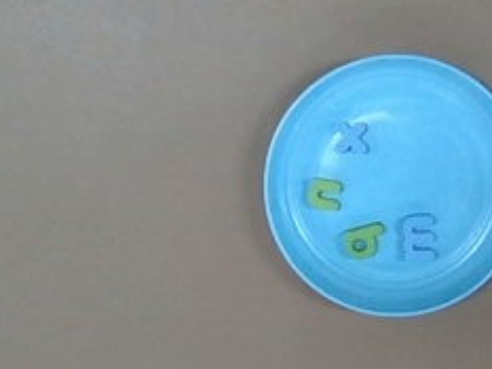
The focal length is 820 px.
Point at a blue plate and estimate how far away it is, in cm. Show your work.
Position in the image: (398, 182)
Edges: (395, 55), (395, 315)
Apparent size = 315 − 55 = 260 px
Actual size ≈ 19.9 cm
Depth = focal length × actual size ÷ apparent size = 820 × 19.9 ÷ 260 = 62.8 cm
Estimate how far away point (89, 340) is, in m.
0.658
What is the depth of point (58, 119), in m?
0.640
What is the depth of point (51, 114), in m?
0.639
